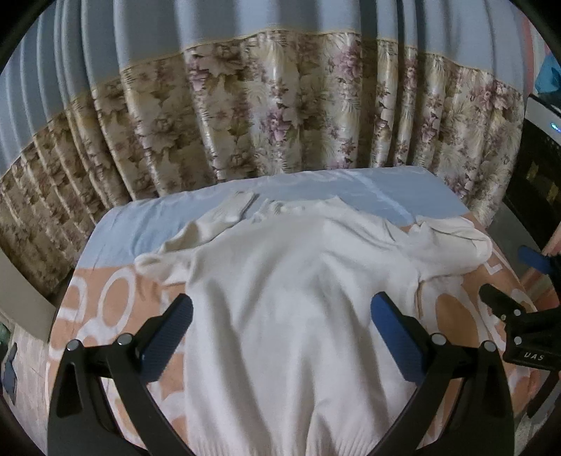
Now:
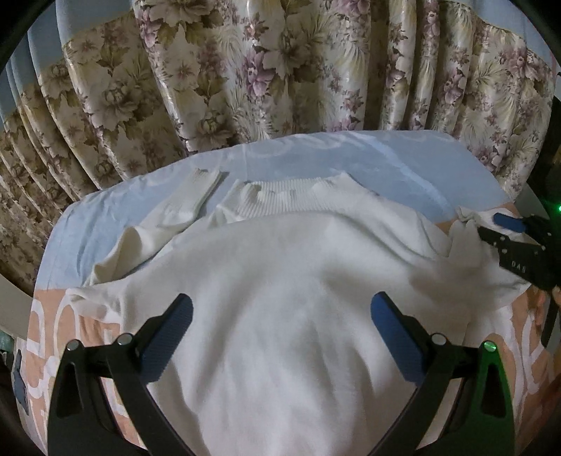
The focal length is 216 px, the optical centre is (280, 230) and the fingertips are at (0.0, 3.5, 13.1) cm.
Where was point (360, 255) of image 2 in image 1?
[346, 242]
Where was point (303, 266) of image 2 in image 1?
[309, 249]
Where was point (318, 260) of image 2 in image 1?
[319, 245]
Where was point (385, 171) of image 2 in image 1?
[365, 195]
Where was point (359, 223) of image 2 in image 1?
[344, 224]
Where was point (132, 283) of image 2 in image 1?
[202, 250]
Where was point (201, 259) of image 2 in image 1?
[244, 242]
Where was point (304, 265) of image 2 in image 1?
[309, 248]
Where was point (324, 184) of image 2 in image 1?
[323, 203]
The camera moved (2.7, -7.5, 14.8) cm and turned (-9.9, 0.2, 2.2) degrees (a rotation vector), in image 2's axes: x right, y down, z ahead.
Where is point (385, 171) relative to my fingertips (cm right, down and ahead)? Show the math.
Match in image 1: (365, 195)
Lens distortion: too large to triangulate
Depth by eye: about 30.1 cm
Right of the camera: about 16.5 cm
Down from the camera: about -9.2 cm
From the fingertips = (right, down, depth) - fingertips = (16.5, -9.2, 30.1) - (0.0, 3.5, 13.1) = (16.5, -12.7, 17.0) cm
If I closed now, would that point be between the fingertips? no
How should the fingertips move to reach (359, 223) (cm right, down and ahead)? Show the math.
Match in image 1: (344, 224)
Lens distortion: small
Without the rotation = (344, 224) rotated by (9.9, -0.2, -2.2) degrees = (344, 184)
Disparity in y = 184 - 223 = -39 px
Pixels from centre = 184 - 230 = -46 px
Depth = (focal length * move down - pixels from centre * move ahead) / disparity = (216 * (-7.5) - (-46) * 14.8) / (-39) = (-1620 - (-680.8)) / (-39) = -939.2 / (-39) = 24.1 cm
Right of the camera: about 9.2 cm
Down from the camera: about -0.9 cm
From the fingertips = (right, down, depth) - fingertips = (9.2, -0.9, 24.1) - (0.0, 3.5, 13.1) = (9.2, -4.4, 11.0) cm
If I closed now, would that point be between the fingertips? no
